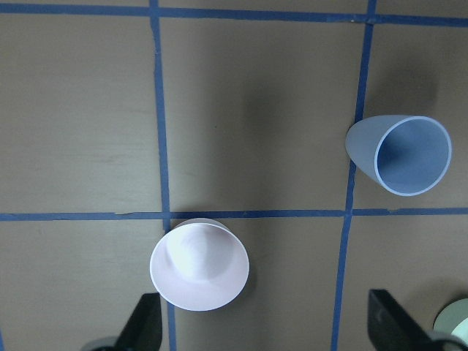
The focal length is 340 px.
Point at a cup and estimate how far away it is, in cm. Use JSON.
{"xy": [404, 151], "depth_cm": 39.1}
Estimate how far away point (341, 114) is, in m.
0.418
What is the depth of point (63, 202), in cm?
42.4
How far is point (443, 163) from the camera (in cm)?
33.3
